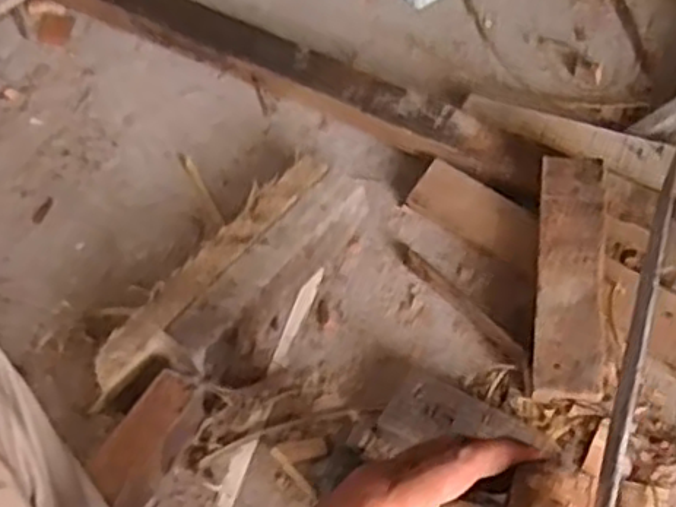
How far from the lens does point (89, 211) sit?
974 mm

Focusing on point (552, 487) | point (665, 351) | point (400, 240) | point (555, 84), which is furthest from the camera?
point (555, 84)

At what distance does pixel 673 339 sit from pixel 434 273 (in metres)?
0.241

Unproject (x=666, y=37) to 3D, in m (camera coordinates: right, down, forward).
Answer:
(0.396, -0.260, 1.019)

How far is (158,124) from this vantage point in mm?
1026

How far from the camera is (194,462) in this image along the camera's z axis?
2.633 ft

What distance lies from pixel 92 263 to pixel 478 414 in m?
0.443

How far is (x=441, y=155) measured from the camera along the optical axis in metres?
0.918

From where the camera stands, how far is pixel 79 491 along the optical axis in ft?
1.607

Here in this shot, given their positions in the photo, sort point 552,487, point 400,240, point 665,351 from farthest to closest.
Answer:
point 400,240
point 665,351
point 552,487

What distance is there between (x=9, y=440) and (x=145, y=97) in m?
0.711

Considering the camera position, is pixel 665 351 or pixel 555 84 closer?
pixel 665 351

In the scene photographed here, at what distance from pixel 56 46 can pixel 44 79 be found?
0.060 meters

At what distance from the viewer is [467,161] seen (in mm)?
911

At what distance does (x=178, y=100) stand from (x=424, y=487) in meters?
0.771

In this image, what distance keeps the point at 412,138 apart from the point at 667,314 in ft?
1.057

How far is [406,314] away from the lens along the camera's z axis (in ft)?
2.845

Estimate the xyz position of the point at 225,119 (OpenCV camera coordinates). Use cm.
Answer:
(-13.0, -15.7, 102.1)

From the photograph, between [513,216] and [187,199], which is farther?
[187,199]

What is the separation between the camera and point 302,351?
2.823ft

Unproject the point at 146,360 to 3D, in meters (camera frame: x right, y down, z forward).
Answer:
(-0.178, 0.100, 0.816)

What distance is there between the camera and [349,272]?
0.906m

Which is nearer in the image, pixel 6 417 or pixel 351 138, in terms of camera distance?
pixel 6 417
